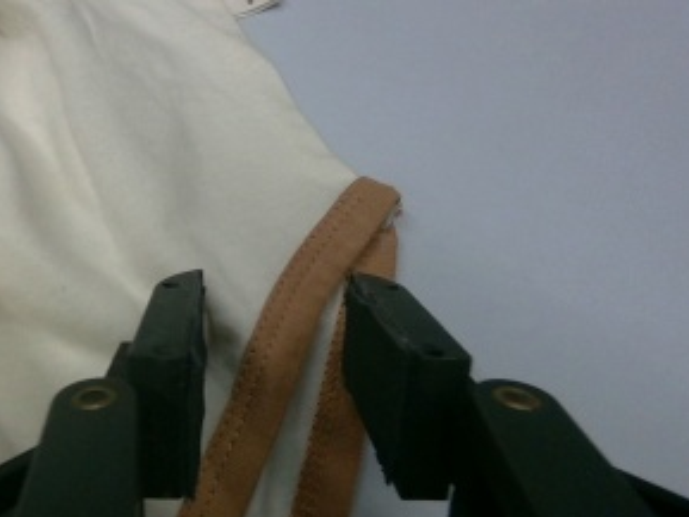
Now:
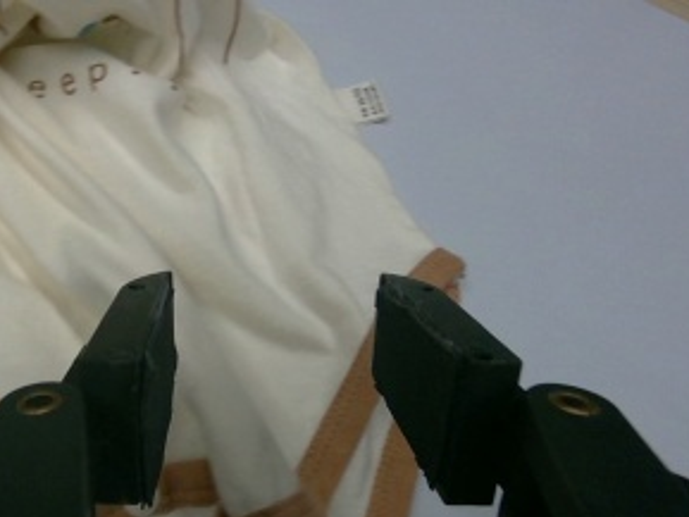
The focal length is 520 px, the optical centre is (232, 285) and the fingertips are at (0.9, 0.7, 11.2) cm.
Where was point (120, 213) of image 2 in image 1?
out of view
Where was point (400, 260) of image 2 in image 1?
[307, 204]
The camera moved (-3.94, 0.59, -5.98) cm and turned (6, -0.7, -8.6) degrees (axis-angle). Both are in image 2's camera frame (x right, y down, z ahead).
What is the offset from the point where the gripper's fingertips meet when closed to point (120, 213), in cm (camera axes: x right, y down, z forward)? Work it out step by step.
Match in image 1: out of view, so can't triangulate
Estimated depth ~ 18.0 cm
Right of the camera = (x - centre x) * depth / focal length = (120 - 232) * 18.0 / 520 = -3.9 cm
Down from the camera = (y - centre y) * depth / focal length = (213 - 285) * 18.0 / 520 = -2.5 cm
From the fingertips = (right, down, depth) - fingertips = (-3.9, -2.5, 18.0) - (0.9, 0.7, 11.2) = (-4.8, -3.2, 6.8) cm
Is that point where the fingertips would close? no
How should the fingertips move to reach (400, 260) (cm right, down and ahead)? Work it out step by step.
Match in image 1: (307, 204)
Lens distortion: small
Without the rotation = (307, 204) rotated by (-6, 0.7, 8.6) degrees = (320, 271)
Disparity in x = 320 - 400 = -80 px
Pixels from centre = 320 - 232 = 88 px
Depth = (focal length * move right - pixels from centre * move ahead) / disparity = (520 * (-3.94) - 88 * (-5.98)) / (-80) = (-2048.8 - (-526.24)) / (-80) = -1522.56 / (-80) = 19.0 cm
Right of the camera = (x - centre x) * depth / focal length = (400 - 232) * 19.0 / 520 = 6.1 cm
Down from the camera = (y - centre y) * depth / focal length = (260 - 285) * 19.0 / 520 = -0.9 cm
From the fingertips = (right, down, depth) - fingertips = (6.1, -0.9, 19.0) - (0.9, 0.7, 11.2) = (5.2, -1.6, 7.8) cm
Is that point where the fingertips would close? no
